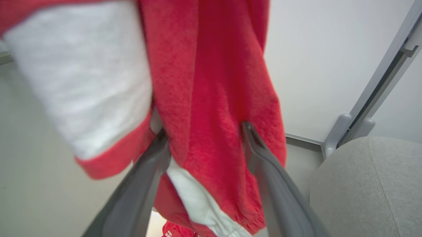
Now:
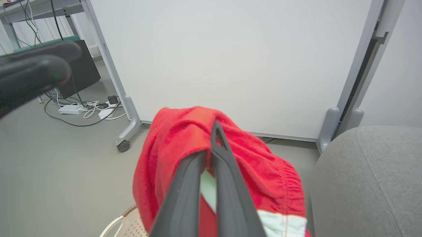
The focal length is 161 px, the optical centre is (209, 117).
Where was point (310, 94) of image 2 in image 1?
[326, 97]
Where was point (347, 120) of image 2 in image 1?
[357, 128]
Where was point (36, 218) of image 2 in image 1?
[39, 178]
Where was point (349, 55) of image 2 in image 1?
[374, 64]
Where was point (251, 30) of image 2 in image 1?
[278, 22]
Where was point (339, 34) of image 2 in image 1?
[368, 40]
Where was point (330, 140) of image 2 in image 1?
[336, 145]
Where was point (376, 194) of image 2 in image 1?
[381, 201]
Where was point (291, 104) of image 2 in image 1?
[305, 104]
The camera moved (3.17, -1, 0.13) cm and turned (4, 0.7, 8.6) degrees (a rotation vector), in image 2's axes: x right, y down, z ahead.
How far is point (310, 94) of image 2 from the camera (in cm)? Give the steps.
Same point in image 1: (326, 97)
Lens distortion: small
With the camera's turn undone = (326, 97) rotated by (-4, -0.7, -8.6) degrees = (319, 92)
Parallax in x = 319 − 310 = 9 px, too small to triangulate
Estimated depth ≈ 57.6 cm
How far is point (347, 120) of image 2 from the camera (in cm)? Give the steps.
Same point in image 1: (357, 128)
Lens distortion: too large to triangulate
Estimated depth ≈ 58.5 cm
